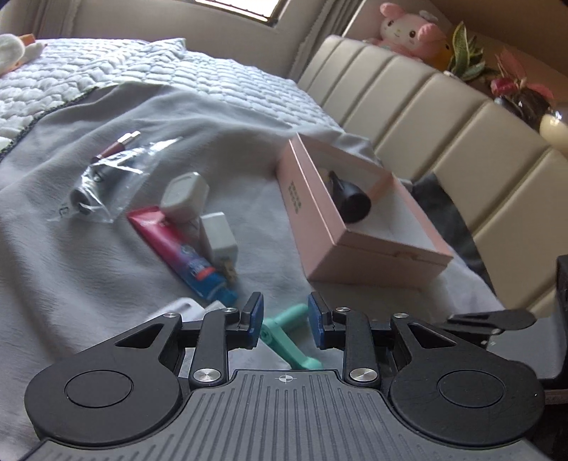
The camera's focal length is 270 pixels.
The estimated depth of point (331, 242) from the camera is 23.1 cm.
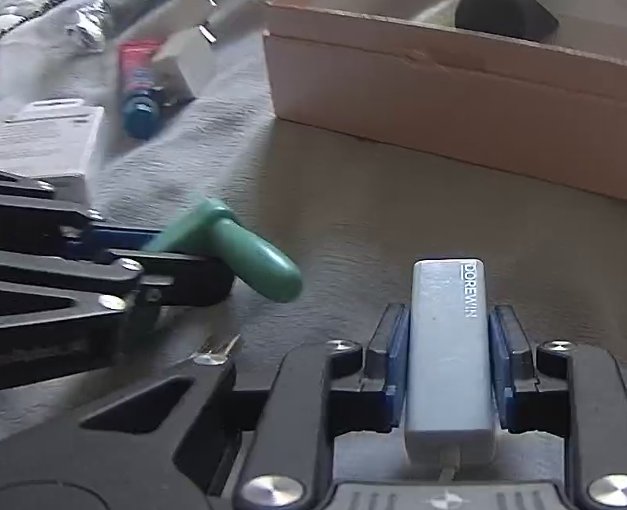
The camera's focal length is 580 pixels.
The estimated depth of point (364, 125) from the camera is 29.7 cm.
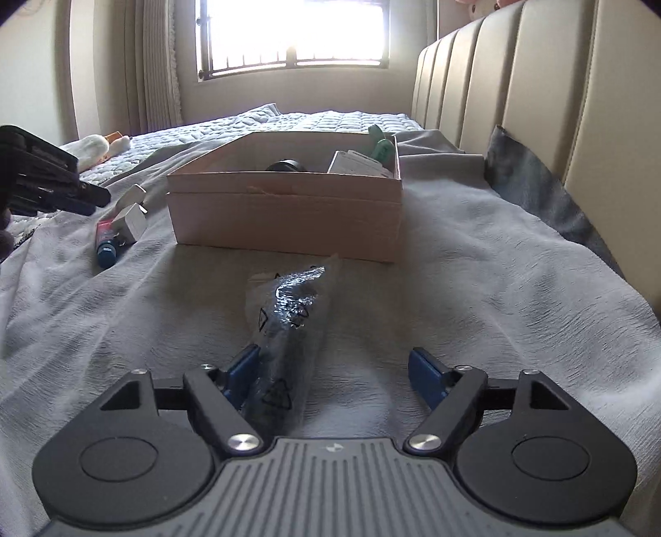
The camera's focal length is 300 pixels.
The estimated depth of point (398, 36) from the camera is 159.0 cm.
